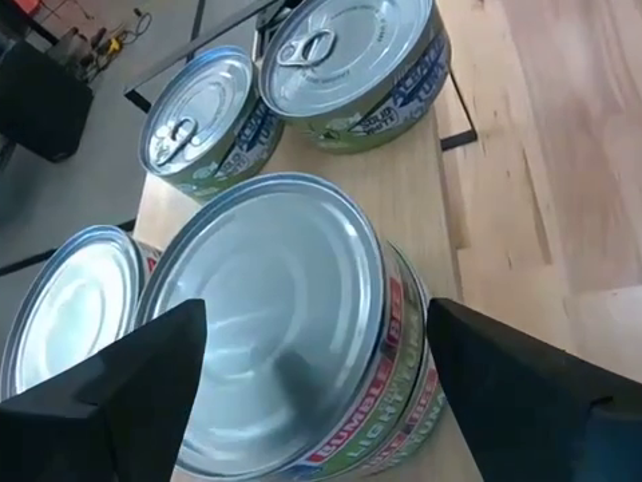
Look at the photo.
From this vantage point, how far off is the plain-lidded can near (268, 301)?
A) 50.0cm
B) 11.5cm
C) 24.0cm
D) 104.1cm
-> B
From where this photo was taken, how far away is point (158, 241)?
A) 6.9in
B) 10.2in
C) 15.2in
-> B
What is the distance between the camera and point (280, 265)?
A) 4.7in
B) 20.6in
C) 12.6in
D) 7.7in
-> A
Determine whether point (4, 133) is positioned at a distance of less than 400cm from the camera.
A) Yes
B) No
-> A
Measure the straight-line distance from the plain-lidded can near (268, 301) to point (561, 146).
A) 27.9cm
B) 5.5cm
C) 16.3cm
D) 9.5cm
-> A
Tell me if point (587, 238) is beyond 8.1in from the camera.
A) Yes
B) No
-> A
